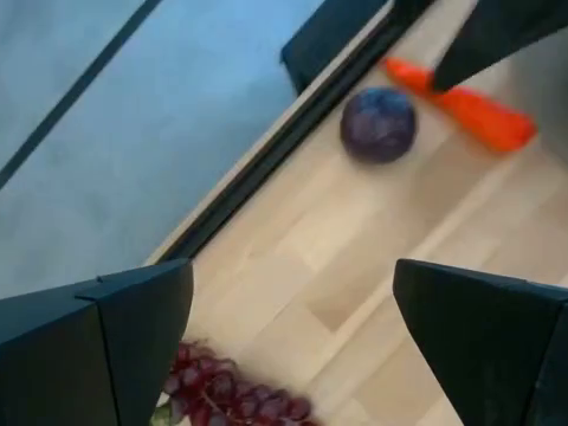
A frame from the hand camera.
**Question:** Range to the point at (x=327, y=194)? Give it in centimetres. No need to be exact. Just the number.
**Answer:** 37

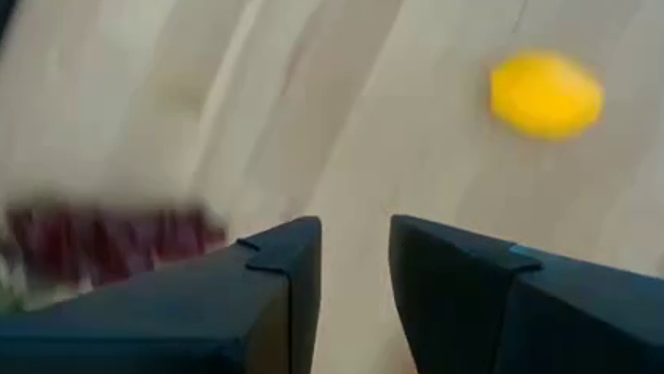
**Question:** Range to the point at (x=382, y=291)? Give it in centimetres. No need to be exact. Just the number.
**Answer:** 37

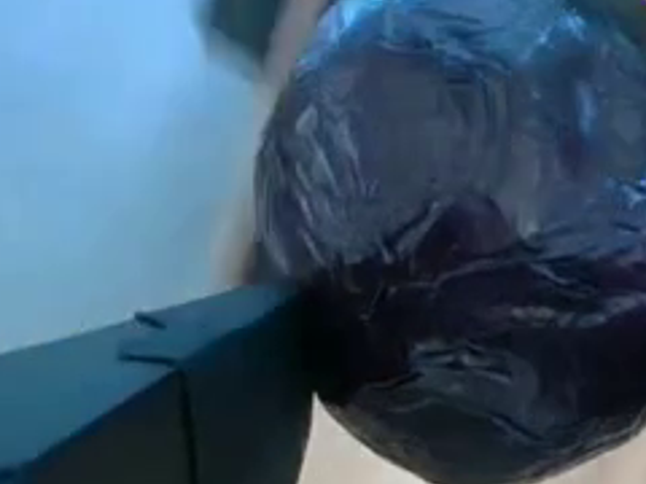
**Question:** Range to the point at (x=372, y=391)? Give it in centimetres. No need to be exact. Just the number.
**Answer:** 11

